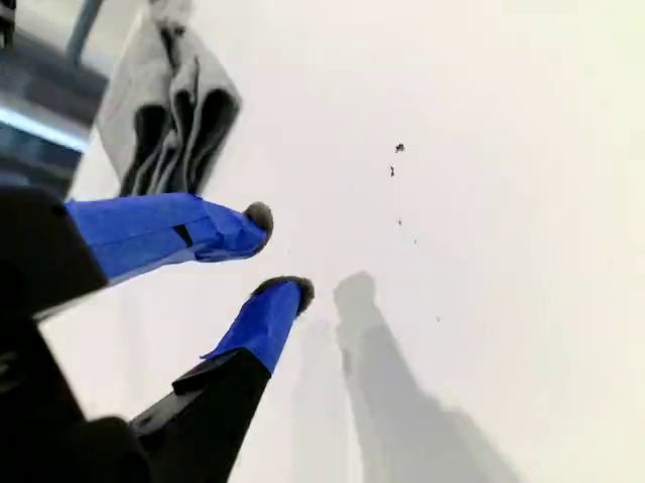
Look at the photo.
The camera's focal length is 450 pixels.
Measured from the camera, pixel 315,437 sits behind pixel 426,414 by 1.2 inches.
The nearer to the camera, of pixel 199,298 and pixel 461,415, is pixel 461,415.
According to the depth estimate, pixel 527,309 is 4.2 inches from the camera.
